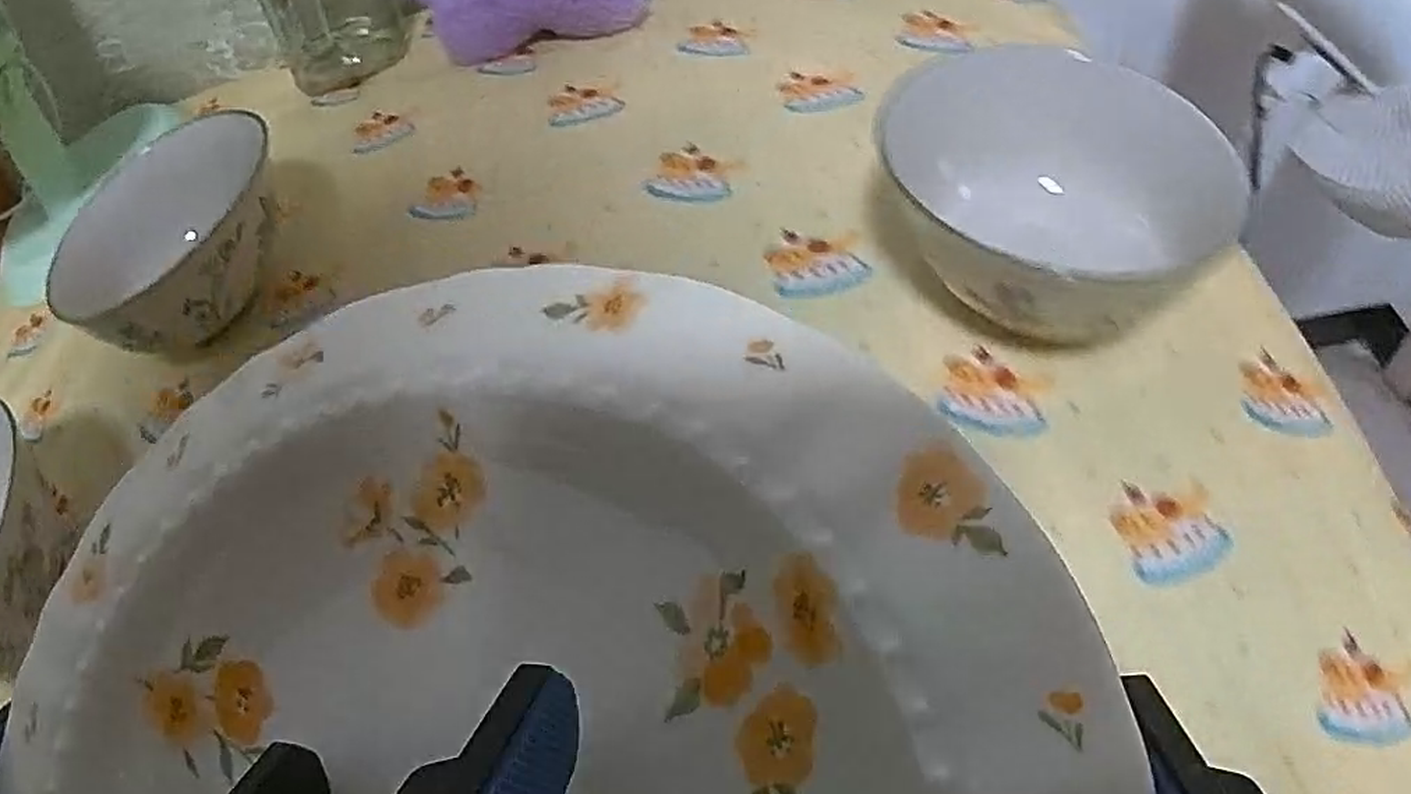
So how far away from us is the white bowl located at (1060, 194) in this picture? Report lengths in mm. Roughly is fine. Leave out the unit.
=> 317
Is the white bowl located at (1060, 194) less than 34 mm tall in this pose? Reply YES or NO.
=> NO
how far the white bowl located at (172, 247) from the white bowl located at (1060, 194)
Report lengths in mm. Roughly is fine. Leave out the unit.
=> 412
